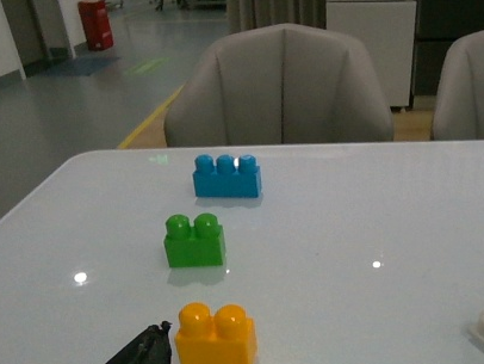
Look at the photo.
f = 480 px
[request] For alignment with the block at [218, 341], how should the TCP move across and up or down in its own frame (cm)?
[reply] left 8.2cm, down 21.8cm
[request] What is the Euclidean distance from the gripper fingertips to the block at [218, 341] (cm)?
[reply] 31.6cm
